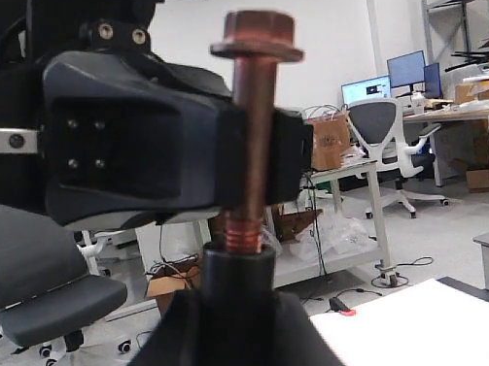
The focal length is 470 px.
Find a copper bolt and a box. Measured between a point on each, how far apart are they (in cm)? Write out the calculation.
Copper bolt: pixel (259, 42), depth ≈ 9.4 cm
Box: pixel (331, 134), depth ≈ 246.7 cm
Offset across the image ≈ 58.7 cm
Depth offset = 246.7 − 9.4 = 237.3 cm
Distance = √(offset across the image² + depth offset²) = √(58.7² + 237.3²) = 244.5 cm
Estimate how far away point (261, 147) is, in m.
0.102
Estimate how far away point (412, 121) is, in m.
3.869
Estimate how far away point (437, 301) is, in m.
0.710
